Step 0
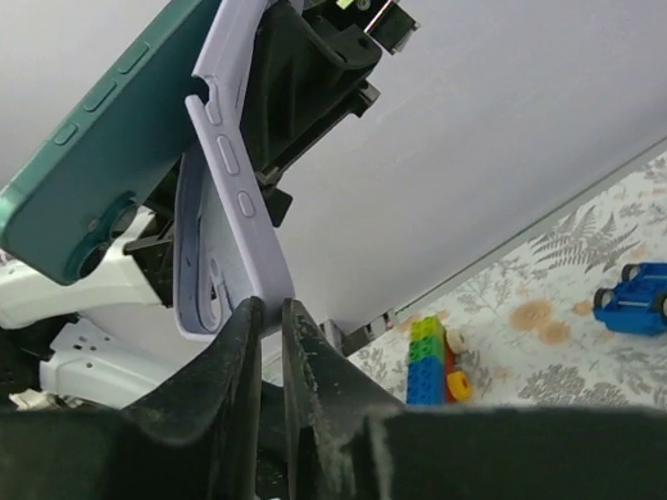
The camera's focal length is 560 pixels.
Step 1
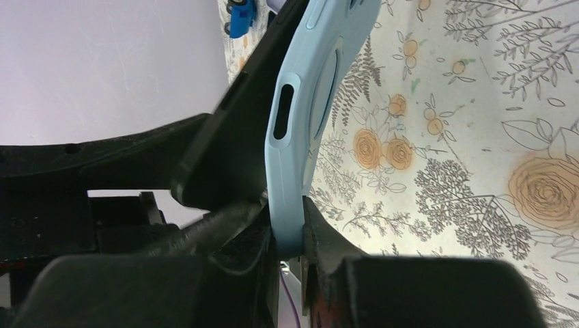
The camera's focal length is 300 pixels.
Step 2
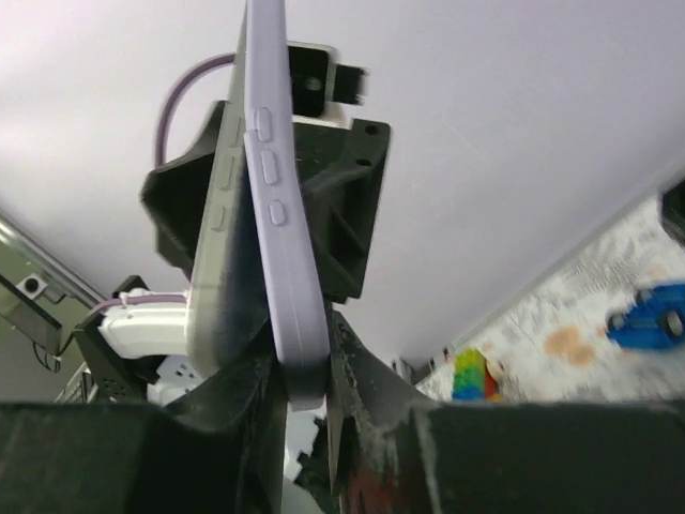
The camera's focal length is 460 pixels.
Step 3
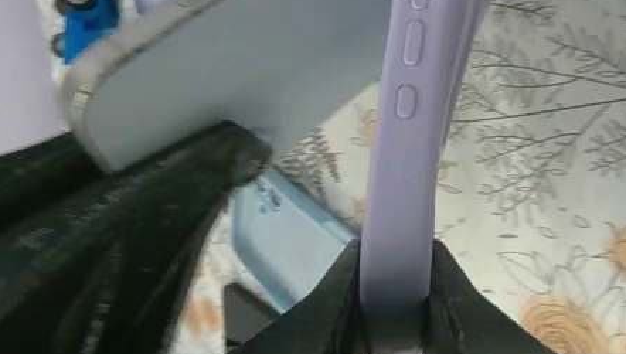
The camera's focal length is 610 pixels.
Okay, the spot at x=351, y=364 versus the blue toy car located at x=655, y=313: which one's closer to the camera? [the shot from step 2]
The spot at x=351, y=364.

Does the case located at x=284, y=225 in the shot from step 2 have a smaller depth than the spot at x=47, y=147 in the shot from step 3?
Yes.

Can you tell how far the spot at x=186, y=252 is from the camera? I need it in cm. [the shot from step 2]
20.4 cm.

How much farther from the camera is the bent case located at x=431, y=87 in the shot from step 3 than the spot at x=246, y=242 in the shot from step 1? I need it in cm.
2.5 cm.

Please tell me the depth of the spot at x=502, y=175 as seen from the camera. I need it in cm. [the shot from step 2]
72.5 cm.

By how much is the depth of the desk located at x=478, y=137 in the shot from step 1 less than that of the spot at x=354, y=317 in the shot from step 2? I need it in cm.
63.7 cm.

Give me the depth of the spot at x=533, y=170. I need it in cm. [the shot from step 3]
22.0 cm.

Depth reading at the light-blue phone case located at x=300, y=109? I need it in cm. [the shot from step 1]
11.0 cm.

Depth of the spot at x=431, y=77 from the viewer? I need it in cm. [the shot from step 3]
11.4 cm.

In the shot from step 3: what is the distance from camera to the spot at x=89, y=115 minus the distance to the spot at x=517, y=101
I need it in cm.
-9.5 cm.

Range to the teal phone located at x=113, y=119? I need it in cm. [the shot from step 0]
15.7 cm.

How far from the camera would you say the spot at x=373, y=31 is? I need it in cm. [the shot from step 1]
24.5 cm.

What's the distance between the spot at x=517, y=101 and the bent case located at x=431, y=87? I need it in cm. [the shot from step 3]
12.0 cm.

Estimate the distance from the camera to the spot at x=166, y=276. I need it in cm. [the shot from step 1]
3.3 cm.

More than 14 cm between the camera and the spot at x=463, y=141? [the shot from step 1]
Yes.

